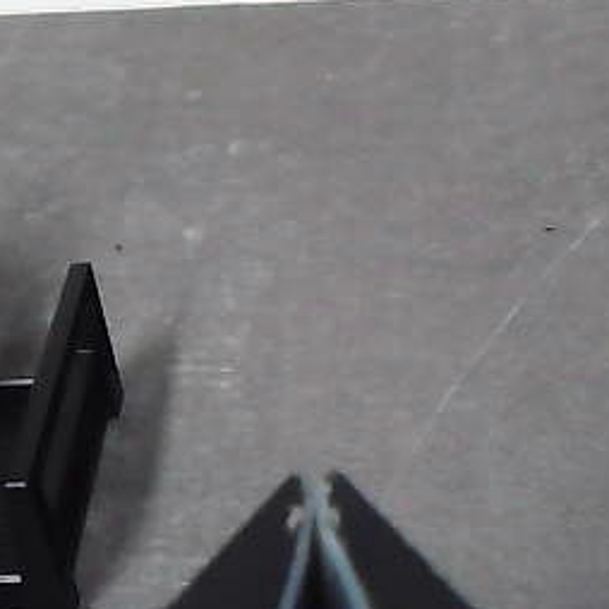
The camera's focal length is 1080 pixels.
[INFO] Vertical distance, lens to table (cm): 34
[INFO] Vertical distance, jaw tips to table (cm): 23
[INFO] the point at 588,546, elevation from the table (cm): 0
